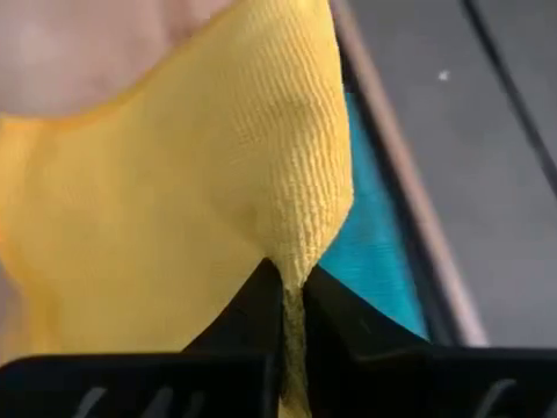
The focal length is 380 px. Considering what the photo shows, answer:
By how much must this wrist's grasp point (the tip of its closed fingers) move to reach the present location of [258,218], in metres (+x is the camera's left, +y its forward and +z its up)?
(0.010, 0.006, 0.016)

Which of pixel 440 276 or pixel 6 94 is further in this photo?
pixel 440 276

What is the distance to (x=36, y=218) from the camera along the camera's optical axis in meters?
0.189

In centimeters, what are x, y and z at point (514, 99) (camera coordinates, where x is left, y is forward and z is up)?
(-88.3, 146.1, 41.1)

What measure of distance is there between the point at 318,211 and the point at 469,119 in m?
1.489

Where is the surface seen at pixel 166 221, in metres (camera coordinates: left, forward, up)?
(0.052, 0.173, -0.006)

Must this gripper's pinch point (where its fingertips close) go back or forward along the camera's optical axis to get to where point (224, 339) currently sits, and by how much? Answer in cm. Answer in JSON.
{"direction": "back", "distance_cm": 4.8}

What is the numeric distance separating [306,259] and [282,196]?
1.9 centimetres

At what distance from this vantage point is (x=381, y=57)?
1.383 metres

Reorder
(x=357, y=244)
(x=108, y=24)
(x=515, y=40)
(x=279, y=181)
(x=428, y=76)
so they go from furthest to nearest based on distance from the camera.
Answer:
(x=515, y=40) → (x=428, y=76) → (x=108, y=24) → (x=357, y=244) → (x=279, y=181)

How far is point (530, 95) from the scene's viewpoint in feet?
4.867

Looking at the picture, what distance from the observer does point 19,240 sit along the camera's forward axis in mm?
186

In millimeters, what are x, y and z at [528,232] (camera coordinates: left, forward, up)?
(-850, 1330, -81)

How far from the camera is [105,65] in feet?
0.743

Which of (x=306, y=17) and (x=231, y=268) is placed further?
(x=231, y=268)

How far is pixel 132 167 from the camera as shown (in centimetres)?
18.8

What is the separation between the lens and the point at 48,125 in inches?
8.11

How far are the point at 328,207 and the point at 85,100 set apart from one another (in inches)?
7.26

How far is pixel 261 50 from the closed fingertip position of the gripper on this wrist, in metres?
0.072

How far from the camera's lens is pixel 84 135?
20.3 centimetres

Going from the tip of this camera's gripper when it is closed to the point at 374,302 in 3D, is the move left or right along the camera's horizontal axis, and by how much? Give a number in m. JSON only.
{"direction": "right", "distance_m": 0.042}

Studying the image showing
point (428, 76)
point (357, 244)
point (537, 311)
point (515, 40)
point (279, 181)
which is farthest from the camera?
point (515, 40)

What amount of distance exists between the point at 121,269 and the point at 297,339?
0.124m

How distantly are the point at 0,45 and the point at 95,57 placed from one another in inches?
2.11

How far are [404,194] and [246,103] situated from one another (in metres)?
0.151

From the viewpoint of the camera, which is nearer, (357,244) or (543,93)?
(357,244)

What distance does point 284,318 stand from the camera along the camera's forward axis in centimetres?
8.4
